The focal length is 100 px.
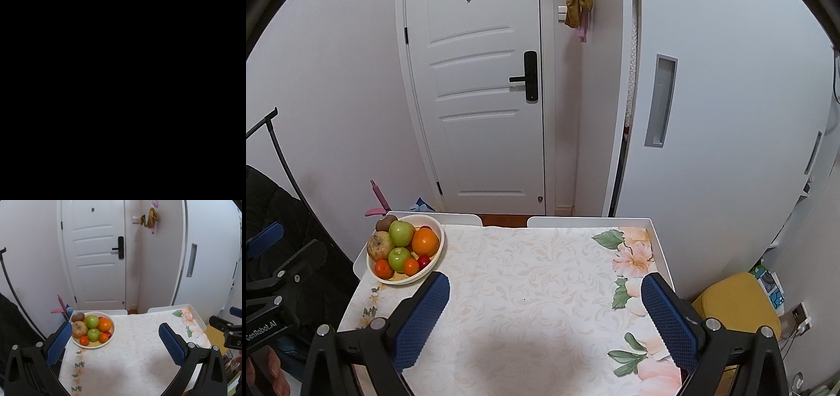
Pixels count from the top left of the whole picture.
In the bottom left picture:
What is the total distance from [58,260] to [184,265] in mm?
1259

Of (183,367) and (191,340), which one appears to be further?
(191,340)

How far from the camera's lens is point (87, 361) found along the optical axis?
0.30 metres

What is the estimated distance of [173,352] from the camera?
3.01 inches

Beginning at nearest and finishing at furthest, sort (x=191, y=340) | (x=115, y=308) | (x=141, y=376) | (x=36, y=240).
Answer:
(x=141, y=376)
(x=191, y=340)
(x=36, y=240)
(x=115, y=308)

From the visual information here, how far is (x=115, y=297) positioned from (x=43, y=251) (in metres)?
1.12

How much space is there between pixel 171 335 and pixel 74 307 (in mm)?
1629

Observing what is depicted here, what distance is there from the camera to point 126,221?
0.92m

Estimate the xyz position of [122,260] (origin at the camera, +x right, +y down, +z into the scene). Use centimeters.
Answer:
(2.6, -45.2, 119.1)

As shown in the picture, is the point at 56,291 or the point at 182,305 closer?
the point at 182,305

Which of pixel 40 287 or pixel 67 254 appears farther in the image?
pixel 67 254

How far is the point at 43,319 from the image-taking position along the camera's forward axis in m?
0.73

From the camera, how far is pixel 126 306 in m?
1.60

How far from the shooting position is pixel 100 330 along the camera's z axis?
1.319 feet

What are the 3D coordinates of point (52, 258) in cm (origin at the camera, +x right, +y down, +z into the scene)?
(-74.1, -42.7, 87.2)

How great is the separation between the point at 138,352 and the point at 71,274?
1.25 metres

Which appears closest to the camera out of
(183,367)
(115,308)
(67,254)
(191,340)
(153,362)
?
(183,367)

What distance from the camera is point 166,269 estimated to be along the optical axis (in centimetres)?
60.5

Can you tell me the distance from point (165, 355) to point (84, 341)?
30.7 cm

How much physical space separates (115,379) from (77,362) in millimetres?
147

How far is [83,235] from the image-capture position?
3.186 feet

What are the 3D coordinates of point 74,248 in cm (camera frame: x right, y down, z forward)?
(-55.7, -59.5, 104.4)

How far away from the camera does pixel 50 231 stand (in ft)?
2.39
